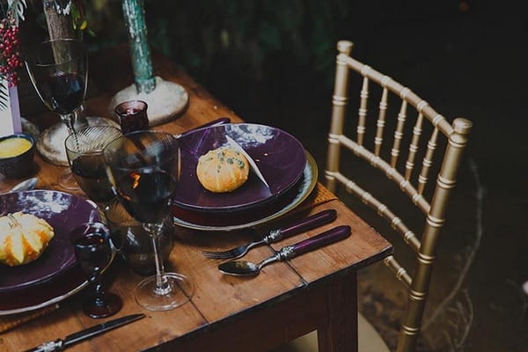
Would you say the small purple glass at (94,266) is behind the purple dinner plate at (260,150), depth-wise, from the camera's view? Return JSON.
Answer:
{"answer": false}
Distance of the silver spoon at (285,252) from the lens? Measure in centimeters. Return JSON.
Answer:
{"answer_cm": 129.4}
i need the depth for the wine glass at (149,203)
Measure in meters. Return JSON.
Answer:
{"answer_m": 1.176}
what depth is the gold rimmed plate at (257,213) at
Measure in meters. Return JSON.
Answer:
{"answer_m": 1.335}
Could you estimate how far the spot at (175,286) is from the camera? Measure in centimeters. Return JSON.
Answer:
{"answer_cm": 126.4}
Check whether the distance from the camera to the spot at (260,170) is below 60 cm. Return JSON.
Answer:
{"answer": false}
